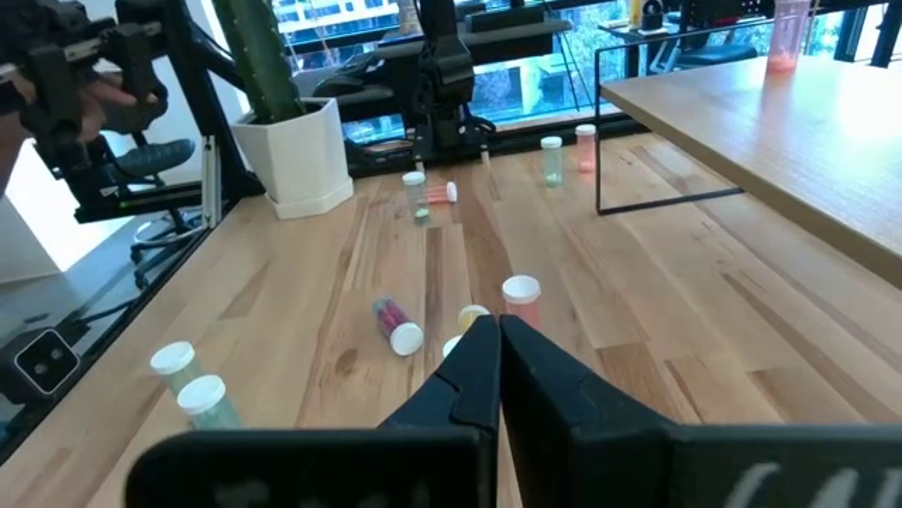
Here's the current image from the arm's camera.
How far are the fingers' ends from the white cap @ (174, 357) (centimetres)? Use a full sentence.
Measured at the fingertips, my distance to the white cap @ (174, 357) is 29.5 centimetres.
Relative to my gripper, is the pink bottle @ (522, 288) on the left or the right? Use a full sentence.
To line up with the pink bottle @ (522, 288), the gripper must shift right.
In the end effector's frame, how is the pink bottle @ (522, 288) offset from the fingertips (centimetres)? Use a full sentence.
The TCP reaches the pink bottle @ (522, 288) after a tool-frame translation of 3.3 centimetres to the right, 8.2 centimetres down and 20.3 centimetres forward.
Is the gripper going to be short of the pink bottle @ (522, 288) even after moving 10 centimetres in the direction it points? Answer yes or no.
Yes
